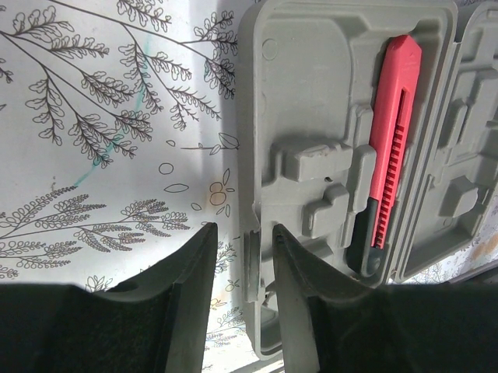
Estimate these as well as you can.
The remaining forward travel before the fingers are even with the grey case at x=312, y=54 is 0.06 meters.
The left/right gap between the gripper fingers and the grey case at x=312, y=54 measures 0.03 meters to the right.
